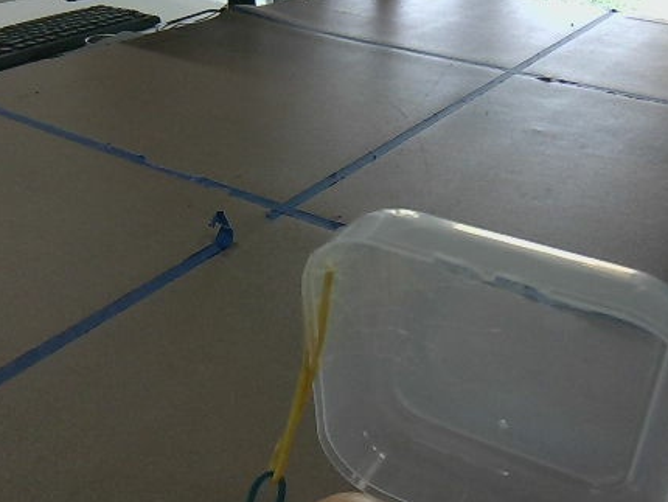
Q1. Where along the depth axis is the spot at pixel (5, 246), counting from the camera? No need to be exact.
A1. That's 0.45 meters.

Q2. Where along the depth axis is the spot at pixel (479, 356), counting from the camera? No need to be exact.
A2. That's 0.20 meters.

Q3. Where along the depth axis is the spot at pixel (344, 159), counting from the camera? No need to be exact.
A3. That's 0.57 meters.

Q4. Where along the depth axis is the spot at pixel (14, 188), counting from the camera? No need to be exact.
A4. That's 0.52 meters.

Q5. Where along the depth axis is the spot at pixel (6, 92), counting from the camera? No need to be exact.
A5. That's 0.69 meters.

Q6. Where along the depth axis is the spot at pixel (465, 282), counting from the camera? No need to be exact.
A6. That's 0.19 meters.

